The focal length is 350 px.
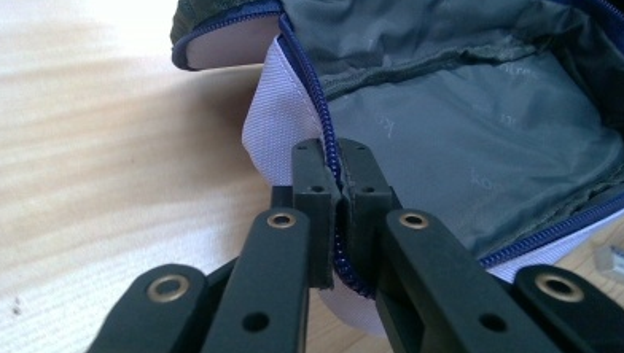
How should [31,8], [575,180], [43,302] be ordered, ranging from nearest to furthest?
[43,302], [575,180], [31,8]

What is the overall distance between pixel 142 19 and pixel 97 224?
0.492 feet

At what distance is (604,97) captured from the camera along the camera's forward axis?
0.640 feet

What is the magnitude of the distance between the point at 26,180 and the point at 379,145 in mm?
165

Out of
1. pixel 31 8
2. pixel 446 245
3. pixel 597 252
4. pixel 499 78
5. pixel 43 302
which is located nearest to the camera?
pixel 446 245

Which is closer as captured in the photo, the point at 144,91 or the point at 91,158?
the point at 91,158

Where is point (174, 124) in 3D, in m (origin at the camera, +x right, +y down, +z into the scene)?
(-0.080, -0.030, 0.197)

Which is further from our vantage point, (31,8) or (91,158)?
(31,8)

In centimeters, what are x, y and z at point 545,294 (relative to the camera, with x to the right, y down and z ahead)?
(3.8, 1.9, 5.7)

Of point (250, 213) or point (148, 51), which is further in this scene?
point (148, 51)

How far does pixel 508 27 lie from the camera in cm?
20.1

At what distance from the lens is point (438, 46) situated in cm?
17.9

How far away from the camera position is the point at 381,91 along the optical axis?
154 millimetres

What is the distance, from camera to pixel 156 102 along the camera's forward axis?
0.659ft

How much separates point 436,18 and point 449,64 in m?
0.02

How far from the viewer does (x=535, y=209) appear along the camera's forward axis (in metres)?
0.14

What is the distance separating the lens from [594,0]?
183 mm

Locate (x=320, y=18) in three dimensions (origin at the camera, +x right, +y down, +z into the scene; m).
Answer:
(0.003, -0.060, 0.130)

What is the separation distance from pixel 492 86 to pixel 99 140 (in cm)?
21.1

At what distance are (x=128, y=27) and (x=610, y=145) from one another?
0.973ft

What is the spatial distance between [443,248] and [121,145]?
174 mm

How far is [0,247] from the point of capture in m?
0.14

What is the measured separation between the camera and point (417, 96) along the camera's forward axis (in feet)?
0.54
